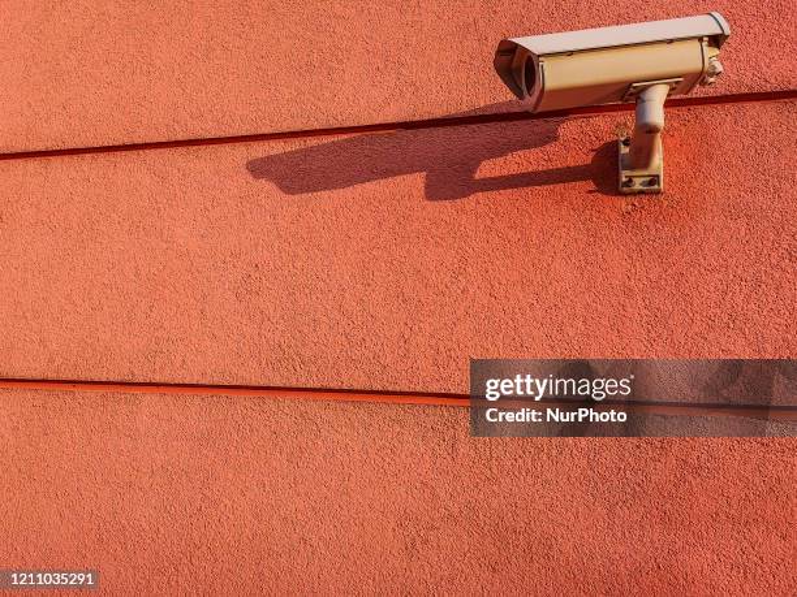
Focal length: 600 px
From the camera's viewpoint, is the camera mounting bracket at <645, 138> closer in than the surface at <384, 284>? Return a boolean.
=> True
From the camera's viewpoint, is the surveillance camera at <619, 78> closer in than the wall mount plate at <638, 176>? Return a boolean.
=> True
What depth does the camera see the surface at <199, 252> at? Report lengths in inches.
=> 47.7 in.
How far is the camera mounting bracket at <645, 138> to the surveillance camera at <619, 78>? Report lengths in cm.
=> roughly 12.1 cm
